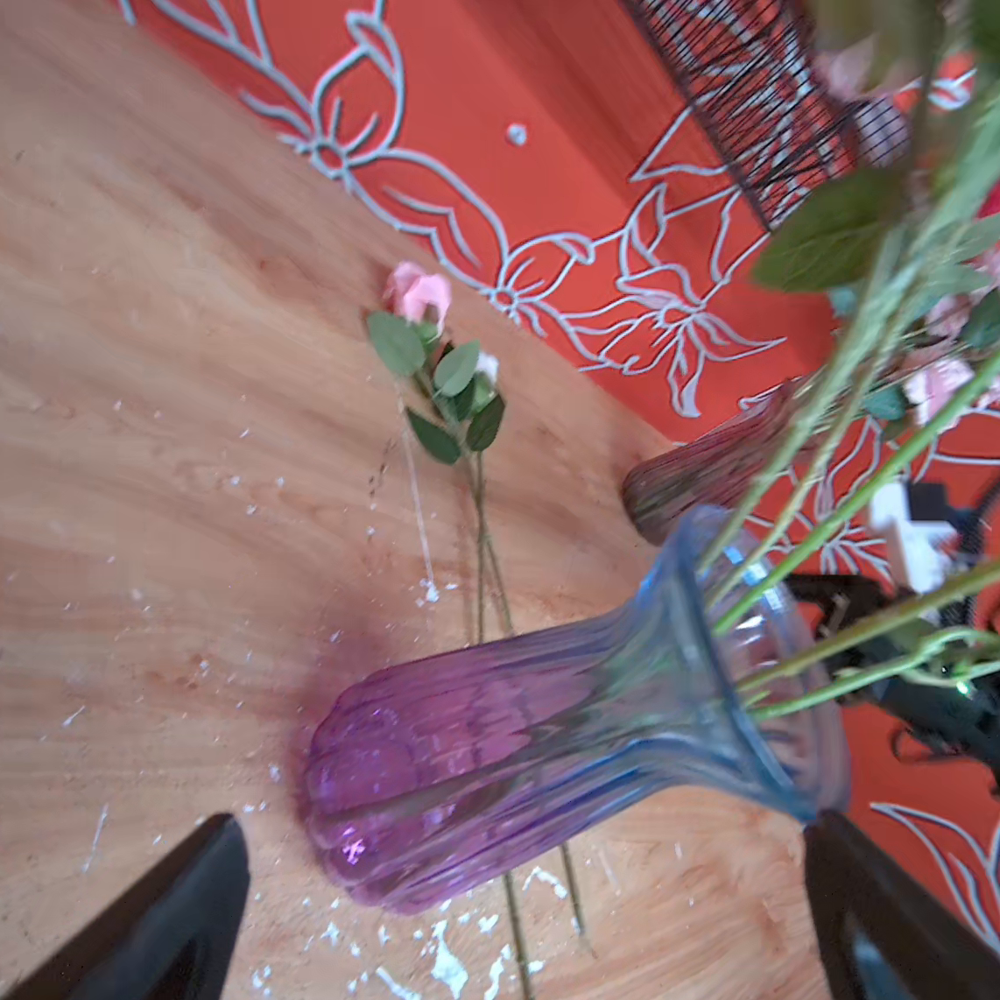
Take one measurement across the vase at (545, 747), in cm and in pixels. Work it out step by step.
Actual span: about 22.6 cm
Opposite edges: (313, 840), (808, 642)
Apparent span = sqrt((808 - 313)^2 + (840 - 642)^2) = 533 px
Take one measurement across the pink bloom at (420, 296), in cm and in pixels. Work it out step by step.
Actual span: about 5.3 cm
Opposite edges: (388, 281), (447, 309)
Apparent span = sqrt((447 - 388)^2 + (309 - 281)^2) = 65 px
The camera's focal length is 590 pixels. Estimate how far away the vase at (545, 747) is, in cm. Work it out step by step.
Distance from the camera = focal length * actual span / apparent span = 590 * 22.6 / 533 = 25.0 cm
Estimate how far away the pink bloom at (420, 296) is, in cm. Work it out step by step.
Distance from the camera = focal length * actual span / apparent span = 590 * 5.3 / 65 = 48.1 cm
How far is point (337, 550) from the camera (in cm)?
36.1
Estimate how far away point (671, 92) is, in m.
0.548
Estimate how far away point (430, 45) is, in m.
0.490
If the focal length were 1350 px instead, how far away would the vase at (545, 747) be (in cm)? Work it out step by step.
Distance from the camera = focal length * actual span / apparent span = 1350 * 22.6 / 533 = 57.2 cm
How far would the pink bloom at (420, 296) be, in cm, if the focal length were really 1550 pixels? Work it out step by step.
Distance from the camera = focal length * actual span / apparent span = 1550 * 5.3 / 65 = 126.4 cm
